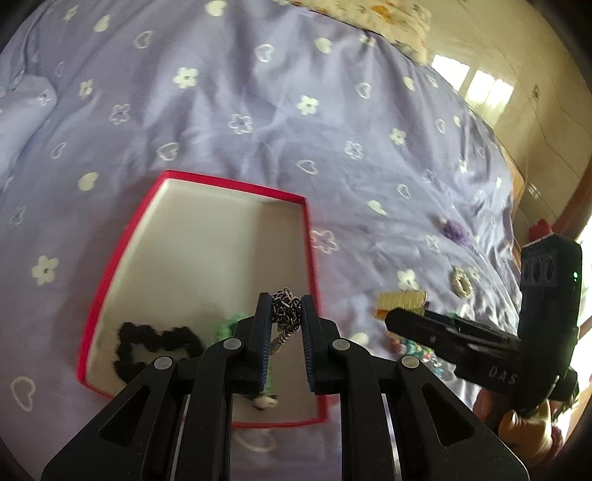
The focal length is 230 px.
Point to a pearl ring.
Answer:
[461,283]

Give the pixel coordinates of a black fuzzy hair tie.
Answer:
(155, 348)

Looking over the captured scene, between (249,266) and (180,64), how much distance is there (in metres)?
0.371

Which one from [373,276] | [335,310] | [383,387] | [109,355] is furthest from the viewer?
[373,276]

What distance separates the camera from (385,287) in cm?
29.0

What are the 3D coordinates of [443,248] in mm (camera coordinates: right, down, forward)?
(325, 12, 389)

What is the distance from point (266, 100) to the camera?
0.363 m

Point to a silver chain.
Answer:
(285, 309)

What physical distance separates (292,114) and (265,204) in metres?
0.209

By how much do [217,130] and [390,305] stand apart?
0.373m

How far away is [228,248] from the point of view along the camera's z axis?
0.266 meters

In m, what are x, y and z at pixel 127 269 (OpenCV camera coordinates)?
(-0.171, 0.028, 0.204)

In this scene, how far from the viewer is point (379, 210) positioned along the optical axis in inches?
15.19

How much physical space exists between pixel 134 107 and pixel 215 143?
0.182m

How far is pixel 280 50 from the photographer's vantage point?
315 millimetres

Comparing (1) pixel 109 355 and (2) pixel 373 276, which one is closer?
(1) pixel 109 355

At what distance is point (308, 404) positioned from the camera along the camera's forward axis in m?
0.171

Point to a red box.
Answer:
[122, 259]

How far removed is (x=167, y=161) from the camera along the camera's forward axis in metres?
0.310

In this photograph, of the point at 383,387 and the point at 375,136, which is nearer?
the point at 383,387

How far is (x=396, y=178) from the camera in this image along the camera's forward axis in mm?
479

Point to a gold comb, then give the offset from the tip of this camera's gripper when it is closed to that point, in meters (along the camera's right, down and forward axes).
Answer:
(401, 302), offset (0.086, 0.009, 0.020)
